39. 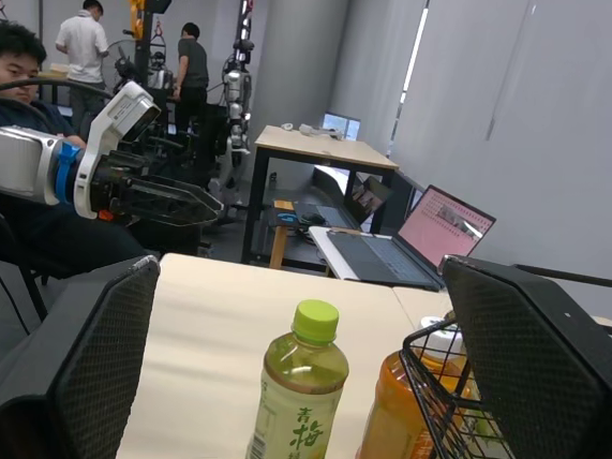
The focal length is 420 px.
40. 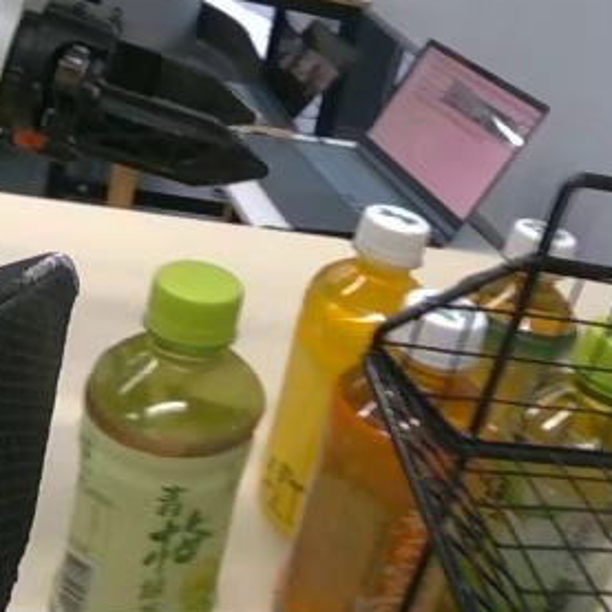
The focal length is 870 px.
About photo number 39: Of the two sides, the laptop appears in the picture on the right.
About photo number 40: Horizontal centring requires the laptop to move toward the left.
